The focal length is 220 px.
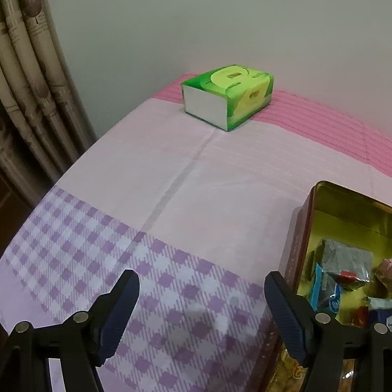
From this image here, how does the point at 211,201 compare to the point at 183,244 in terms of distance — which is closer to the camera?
the point at 183,244

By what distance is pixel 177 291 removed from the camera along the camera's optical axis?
0.178 m

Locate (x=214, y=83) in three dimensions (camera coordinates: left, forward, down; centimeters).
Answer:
(-2.6, 29.4, -16.8)

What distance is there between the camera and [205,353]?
143mm

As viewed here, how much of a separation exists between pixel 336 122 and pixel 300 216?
256mm

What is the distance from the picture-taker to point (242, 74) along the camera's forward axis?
315 mm

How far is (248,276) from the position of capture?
0.602ft

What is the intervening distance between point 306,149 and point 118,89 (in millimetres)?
604

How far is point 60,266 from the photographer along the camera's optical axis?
200mm

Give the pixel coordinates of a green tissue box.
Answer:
(228, 94)

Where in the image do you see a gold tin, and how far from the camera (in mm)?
(373, 209), 177 mm

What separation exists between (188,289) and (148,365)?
7.8 cm

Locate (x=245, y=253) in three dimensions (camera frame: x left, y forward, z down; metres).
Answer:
(-0.047, 0.198, 0.054)

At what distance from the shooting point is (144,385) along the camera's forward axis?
0.410 feet

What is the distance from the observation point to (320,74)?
1.069ft

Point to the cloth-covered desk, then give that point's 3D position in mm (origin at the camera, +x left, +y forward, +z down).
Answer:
(164, 188), at (36, 255, -9)

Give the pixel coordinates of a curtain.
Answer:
(12, 81)

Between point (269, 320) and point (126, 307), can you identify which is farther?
point (269, 320)

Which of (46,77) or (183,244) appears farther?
(46,77)

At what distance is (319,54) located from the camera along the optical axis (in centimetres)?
29.8

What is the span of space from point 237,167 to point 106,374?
0.271 meters
